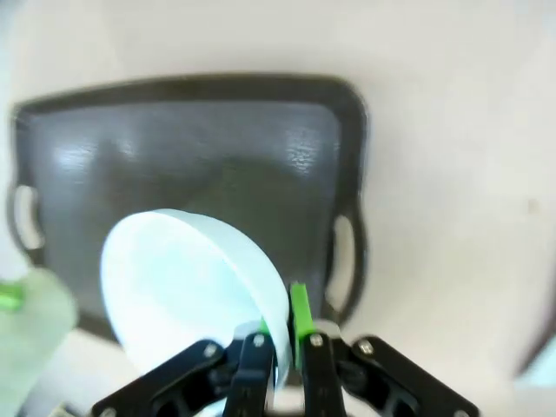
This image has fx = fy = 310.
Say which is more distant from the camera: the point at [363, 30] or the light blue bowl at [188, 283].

The point at [363, 30].

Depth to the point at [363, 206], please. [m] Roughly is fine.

0.25 meters.

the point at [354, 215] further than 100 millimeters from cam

Yes.

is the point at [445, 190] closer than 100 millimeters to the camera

No.

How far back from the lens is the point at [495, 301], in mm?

249 millimeters.

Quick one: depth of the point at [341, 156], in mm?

236 millimeters.

